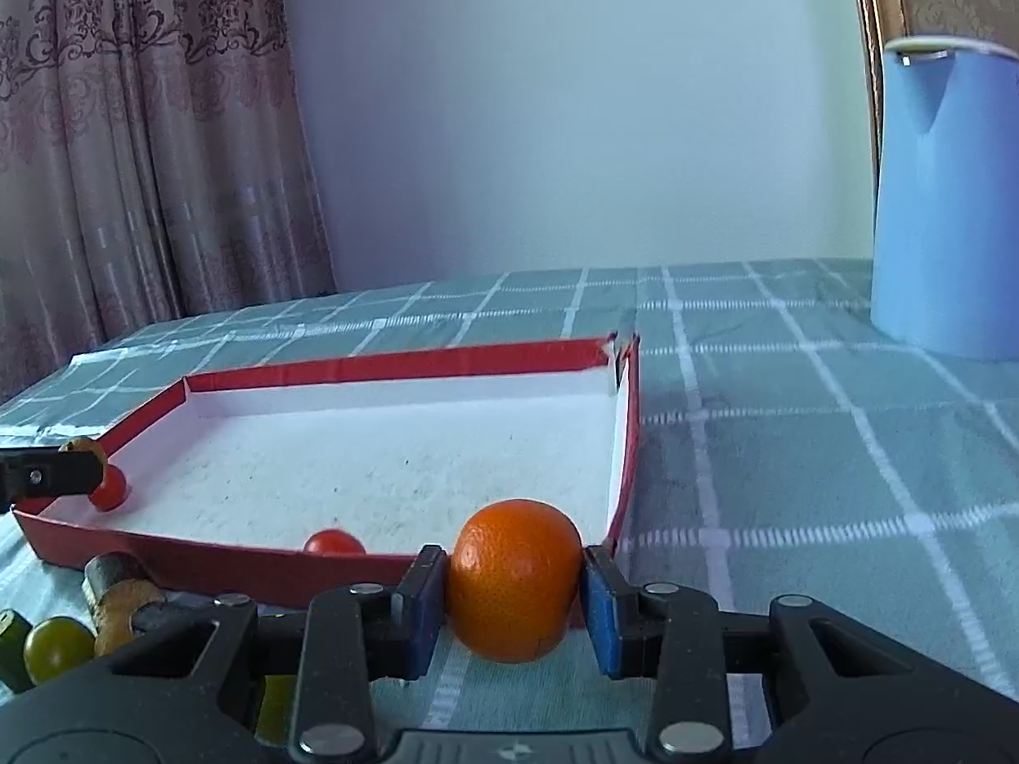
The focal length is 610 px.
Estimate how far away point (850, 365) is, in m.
0.364
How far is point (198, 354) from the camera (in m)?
0.584
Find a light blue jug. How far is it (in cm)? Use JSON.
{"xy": [958, 228], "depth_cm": 32.8}
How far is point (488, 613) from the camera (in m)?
0.125
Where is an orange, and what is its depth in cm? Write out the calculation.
Position in the image: (517, 560)
Opposite edges: (496, 660), (528, 499)
Size in pixels = √((528 − 496)² + (660 − 499)²) = 164 px
True size ≈ 3.7 cm
Distance = focal length × true size ÷ size in pixels = 610 × 3.7 ÷ 164 = 13.8 cm
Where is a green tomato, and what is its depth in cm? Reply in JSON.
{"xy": [58, 645], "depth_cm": 17.3}
